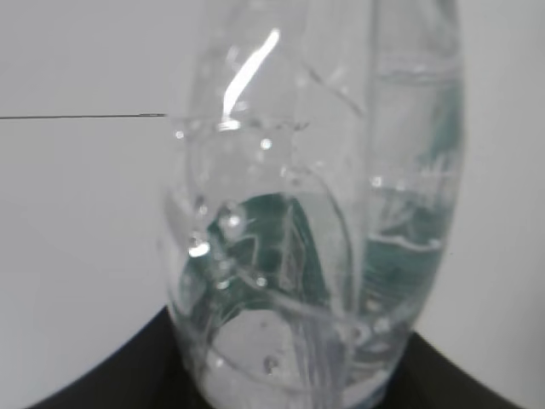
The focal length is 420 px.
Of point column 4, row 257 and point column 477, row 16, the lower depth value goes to point column 477, row 16.
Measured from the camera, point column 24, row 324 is 36.4 centimetres away.
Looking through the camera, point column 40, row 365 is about 35.8 centimetres away.
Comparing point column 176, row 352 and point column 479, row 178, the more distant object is point column 479, row 178.
